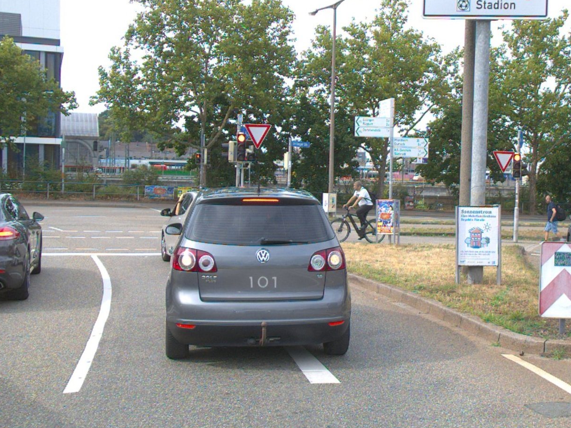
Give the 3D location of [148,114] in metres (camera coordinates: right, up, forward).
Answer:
(-7.88, 5.46, 43.98)

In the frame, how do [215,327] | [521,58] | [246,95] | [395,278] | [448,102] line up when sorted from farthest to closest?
[521,58]
[448,102]
[246,95]
[395,278]
[215,327]

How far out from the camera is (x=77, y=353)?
287 inches

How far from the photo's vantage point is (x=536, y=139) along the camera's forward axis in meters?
54.0

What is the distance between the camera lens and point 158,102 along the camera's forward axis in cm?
4510

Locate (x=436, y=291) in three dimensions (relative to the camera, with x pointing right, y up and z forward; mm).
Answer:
(2116, -1043, 10543)

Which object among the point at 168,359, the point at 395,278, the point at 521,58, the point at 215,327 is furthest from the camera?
the point at 521,58

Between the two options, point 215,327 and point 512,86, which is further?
point 512,86

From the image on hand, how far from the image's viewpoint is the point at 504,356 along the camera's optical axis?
718 cm

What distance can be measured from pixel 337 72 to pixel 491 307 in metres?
37.2

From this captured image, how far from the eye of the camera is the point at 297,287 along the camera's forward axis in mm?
6688

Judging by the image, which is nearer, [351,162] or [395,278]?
[395,278]

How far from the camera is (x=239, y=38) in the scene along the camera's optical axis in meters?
42.2

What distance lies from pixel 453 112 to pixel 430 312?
1666 inches

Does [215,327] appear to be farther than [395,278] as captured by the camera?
No

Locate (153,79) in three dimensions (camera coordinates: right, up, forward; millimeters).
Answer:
(-7915, 7700, 45872)

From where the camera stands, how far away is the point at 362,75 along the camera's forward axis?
49645mm

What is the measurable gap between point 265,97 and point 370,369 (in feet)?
124

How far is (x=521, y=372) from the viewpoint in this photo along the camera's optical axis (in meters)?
6.59

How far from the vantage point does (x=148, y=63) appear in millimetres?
43416

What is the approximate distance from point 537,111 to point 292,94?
16.9 meters

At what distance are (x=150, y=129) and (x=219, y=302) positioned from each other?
38721 mm

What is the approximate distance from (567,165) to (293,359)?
51.6m
